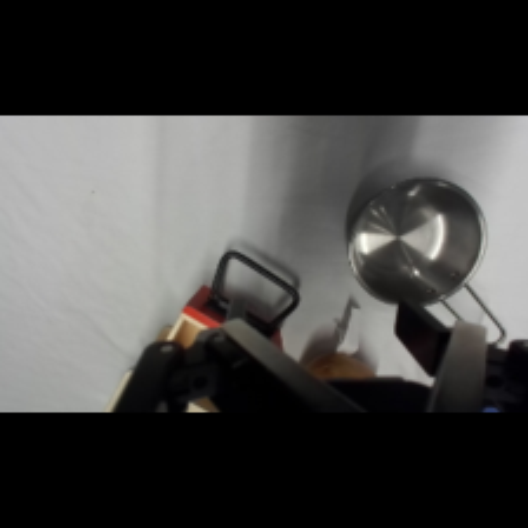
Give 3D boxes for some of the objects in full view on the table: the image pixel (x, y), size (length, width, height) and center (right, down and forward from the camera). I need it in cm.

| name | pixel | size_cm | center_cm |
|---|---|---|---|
| stainless steel pot | [423, 241] | [18.8, 14.1, 2.8] | [19.8, -1.6, 32.7] |

